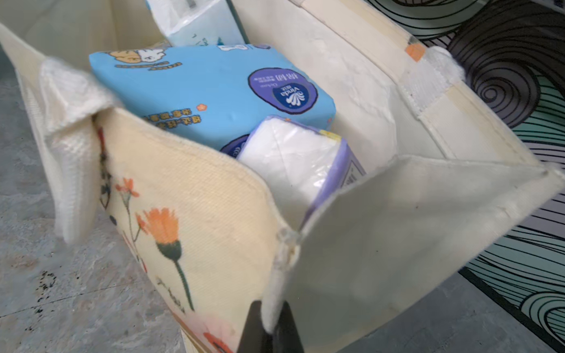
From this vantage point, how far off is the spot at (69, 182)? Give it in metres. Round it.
Approx. 0.12m
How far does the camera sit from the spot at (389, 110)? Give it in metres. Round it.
Approx. 0.21m
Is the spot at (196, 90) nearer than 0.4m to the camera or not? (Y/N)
Y
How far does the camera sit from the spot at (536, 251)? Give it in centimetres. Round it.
Approx. 43cm
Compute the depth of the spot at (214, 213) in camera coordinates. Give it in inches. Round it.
Approx. 4in
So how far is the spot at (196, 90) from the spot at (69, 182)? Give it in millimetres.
Approx. 80mm
